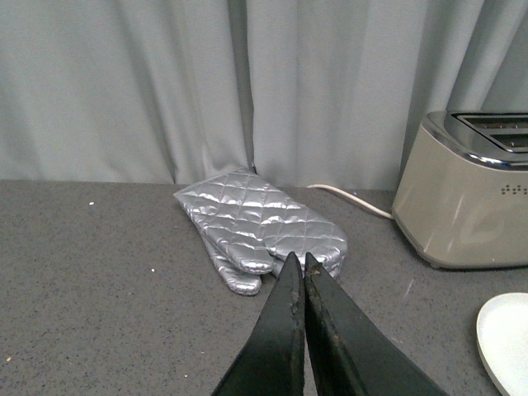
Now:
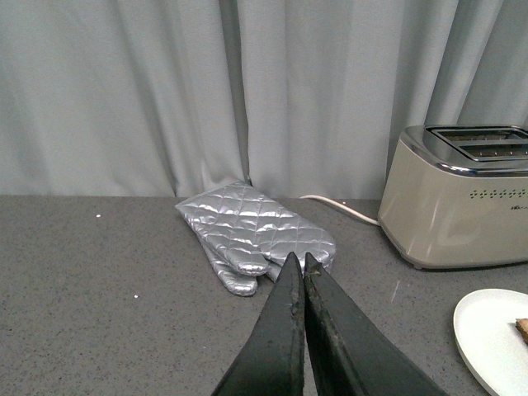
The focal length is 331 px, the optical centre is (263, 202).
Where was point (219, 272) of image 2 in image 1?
[220, 268]
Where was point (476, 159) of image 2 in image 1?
[509, 150]
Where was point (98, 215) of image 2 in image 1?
[91, 203]
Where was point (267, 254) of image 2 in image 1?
[272, 250]
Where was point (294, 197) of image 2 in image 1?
[301, 186]
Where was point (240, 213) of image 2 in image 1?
[243, 203]
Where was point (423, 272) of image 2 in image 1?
[441, 272]
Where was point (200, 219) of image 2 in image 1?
[200, 209]
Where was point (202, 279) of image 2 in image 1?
[201, 275]
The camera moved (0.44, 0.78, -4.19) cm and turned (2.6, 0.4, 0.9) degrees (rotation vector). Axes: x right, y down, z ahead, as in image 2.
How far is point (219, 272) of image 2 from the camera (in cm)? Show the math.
Match in image 1: (220, 268)
Lens distortion: small
Without the rotation = (220, 268) rotated by (-2.6, -0.4, -0.9) degrees = (218, 285)
Shift in y = 285 − 272 = 13 px
Pixels from centre = 285 − 202 = 83 px
Depth = (focal length × move down − pixels from centre × move ahead) ÷ shift = (331 × 0.78 − 83 × (-4.19)) ÷ 13 = (258.18 − (-347.77)) ÷ 13 = 605.95 ÷ 13 = 46.6 cm
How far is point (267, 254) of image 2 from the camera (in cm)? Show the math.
Match in image 1: (272, 250)
Lens distortion: small
Without the rotation = (272, 250) rotated by (-2.6, -0.4, -0.9) degrees = (271, 265)
Shift in y = 265 − 254 = 11 px
Pixels from centre = 265 − 202 = 63 px
Depth = (focal length × move down − pixels from centre × move ahead) ÷ shift = (331 × 0.78 − 63 × (-4.19)) ÷ 11 = (258.18 − (-263.97)) ÷ 11 = 522.15 ÷ 11 = 47.5 cm
